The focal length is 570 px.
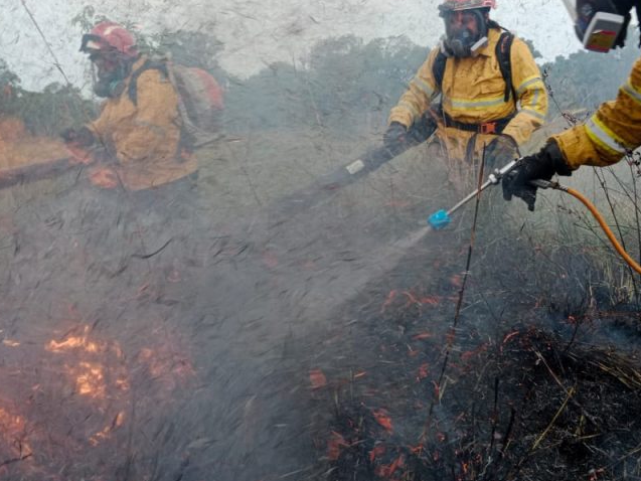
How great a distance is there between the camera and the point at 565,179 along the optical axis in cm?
772

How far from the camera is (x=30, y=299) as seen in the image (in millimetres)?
3993

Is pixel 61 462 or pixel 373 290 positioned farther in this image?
pixel 373 290

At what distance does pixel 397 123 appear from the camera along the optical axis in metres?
5.57

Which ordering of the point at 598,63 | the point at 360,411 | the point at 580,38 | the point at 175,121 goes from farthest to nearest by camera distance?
1. the point at 598,63
2. the point at 175,121
3. the point at 360,411
4. the point at 580,38

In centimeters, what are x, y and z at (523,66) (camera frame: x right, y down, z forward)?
(181, -154, 494)

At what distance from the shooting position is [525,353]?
3.26m

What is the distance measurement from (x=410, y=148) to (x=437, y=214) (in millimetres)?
2005

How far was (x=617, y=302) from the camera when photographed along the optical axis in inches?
153

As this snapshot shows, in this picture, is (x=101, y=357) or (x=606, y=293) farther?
(x=606, y=293)

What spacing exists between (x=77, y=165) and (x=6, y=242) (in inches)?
43.9

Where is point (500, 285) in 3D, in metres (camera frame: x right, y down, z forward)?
(1.33, 0.32, 4.19)

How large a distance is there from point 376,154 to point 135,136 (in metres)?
2.33

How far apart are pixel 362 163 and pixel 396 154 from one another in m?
0.36

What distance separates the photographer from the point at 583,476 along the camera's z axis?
257 centimetres

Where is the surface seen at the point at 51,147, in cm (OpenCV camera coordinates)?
(-285, -100, 616)

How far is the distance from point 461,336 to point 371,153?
2569 millimetres

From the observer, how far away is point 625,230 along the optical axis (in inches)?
192

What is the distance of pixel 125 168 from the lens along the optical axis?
5525 millimetres

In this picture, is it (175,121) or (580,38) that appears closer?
(580,38)

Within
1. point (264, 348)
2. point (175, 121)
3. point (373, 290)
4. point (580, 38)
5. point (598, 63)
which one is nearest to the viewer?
point (580, 38)

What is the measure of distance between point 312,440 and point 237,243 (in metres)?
2.42

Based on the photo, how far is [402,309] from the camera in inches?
154
